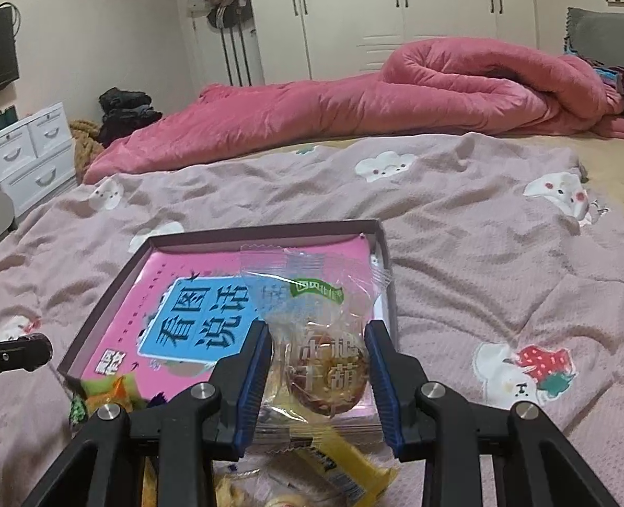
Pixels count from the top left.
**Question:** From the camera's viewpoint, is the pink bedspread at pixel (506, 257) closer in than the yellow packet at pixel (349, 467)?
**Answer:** no

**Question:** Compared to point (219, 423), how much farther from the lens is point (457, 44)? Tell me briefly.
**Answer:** 658 mm farther.

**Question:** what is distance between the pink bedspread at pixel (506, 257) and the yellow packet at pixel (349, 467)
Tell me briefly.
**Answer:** 250 mm

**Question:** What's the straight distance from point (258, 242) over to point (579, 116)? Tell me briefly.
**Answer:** It comes to 1036 mm.

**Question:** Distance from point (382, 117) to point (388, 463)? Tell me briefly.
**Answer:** They're about 693 mm apart.

